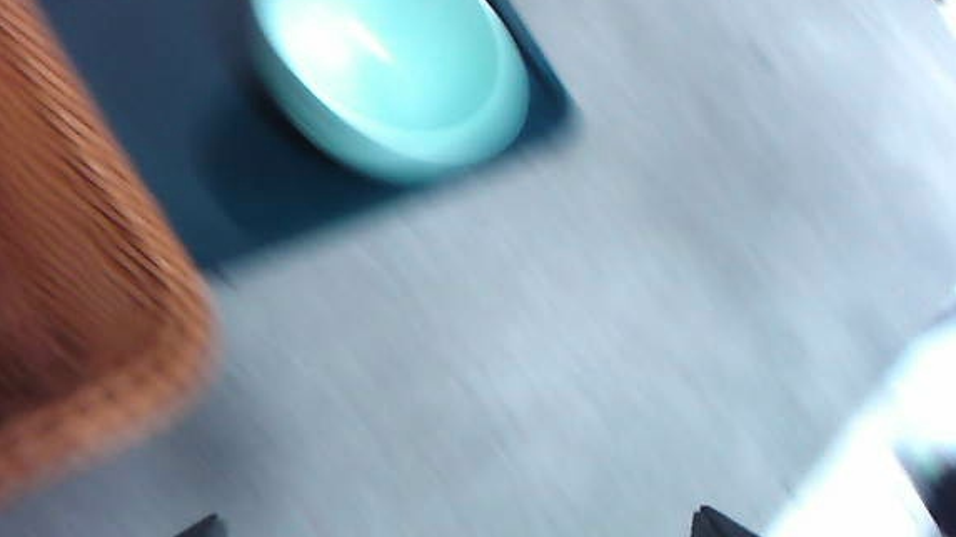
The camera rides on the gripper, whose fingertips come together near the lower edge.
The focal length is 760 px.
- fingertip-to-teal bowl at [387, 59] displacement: 1.6 inches to the left, then 3.0 inches up, then 12.5 inches forward
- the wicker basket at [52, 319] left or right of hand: Left
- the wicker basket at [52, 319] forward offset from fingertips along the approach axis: 5.9 inches
